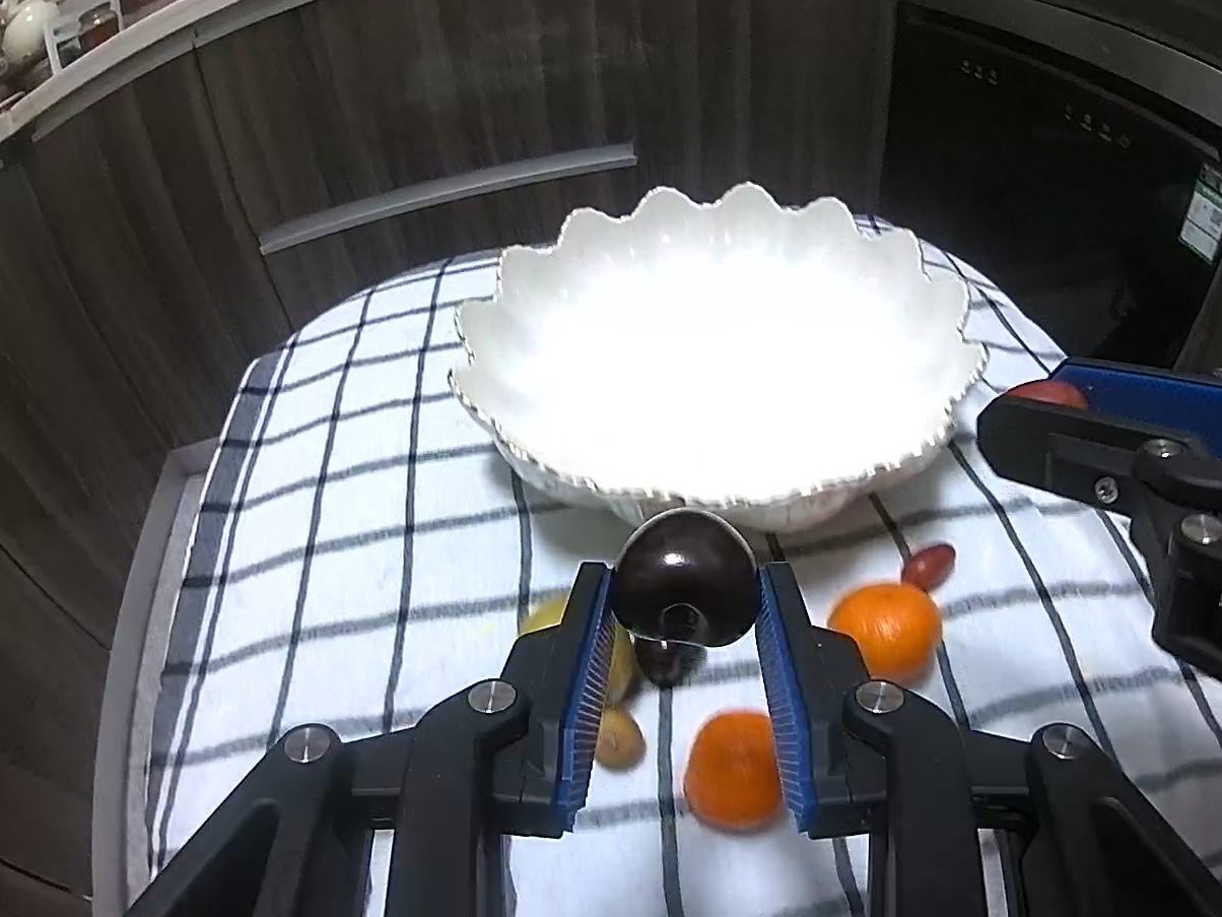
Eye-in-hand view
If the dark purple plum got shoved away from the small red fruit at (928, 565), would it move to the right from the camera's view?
No.

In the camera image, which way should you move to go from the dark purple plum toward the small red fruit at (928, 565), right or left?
Right.

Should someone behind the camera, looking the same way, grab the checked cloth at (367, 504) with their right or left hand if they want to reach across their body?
Right.

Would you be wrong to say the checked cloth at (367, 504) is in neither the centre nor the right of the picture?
No.

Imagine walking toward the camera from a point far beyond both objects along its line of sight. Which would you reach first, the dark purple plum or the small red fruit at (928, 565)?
The small red fruit.

